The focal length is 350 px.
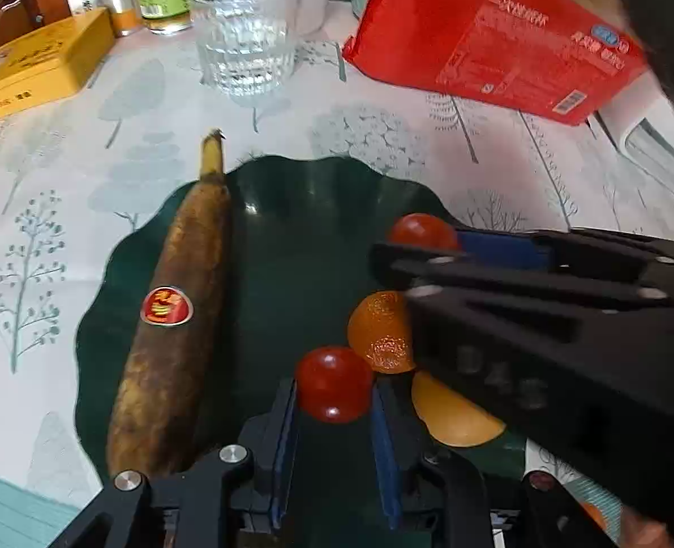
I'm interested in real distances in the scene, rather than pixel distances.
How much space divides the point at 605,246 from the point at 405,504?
0.356ft

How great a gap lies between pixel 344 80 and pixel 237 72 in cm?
8.8

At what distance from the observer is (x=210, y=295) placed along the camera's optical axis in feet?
0.472

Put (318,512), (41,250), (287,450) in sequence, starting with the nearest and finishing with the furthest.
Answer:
(287,450) < (318,512) < (41,250)

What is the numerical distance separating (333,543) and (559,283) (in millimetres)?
156

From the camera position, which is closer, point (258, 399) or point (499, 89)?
point (258, 399)

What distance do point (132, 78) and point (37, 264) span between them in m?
0.181

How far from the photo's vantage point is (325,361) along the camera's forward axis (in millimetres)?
115

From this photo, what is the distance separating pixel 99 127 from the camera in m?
0.211

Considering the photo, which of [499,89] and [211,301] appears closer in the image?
[211,301]

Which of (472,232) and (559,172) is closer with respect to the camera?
(472,232)

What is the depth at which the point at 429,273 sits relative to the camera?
88 mm

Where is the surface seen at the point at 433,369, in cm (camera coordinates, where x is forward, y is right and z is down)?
(6.5, 1.9, 1.9)

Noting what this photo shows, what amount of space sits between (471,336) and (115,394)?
16.0 cm

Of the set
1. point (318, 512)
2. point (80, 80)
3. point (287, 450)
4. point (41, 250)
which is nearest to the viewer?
point (287, 450)

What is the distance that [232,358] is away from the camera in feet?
0.533

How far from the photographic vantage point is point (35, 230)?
17.4 centimetres

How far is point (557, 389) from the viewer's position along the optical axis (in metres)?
0.042

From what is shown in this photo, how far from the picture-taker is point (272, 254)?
183 millimetres

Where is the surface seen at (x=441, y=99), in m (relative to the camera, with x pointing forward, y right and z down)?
(0.270, 0.091, -0.154)

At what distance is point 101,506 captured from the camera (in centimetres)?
4.9

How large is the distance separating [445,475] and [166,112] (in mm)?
277

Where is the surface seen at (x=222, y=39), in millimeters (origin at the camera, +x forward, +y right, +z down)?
(194, -77, -166)
